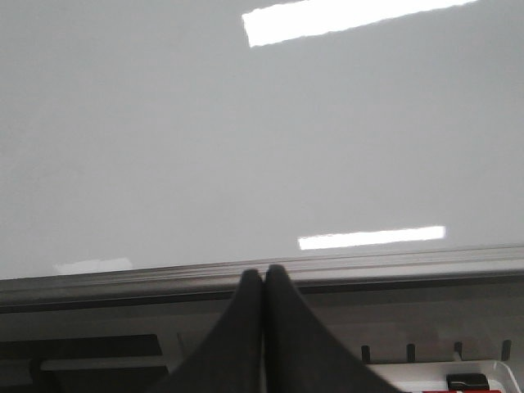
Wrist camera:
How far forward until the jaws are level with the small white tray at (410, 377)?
Something like 17.9cm.
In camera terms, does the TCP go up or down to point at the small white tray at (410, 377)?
Down from the camera's view.
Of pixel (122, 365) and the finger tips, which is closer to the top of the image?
The finger tips are nearer the top of the image than pixel (122, 365).
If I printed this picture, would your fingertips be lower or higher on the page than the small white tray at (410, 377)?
The fingertips are higher in the picture.
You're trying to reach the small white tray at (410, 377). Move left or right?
The answer is right.
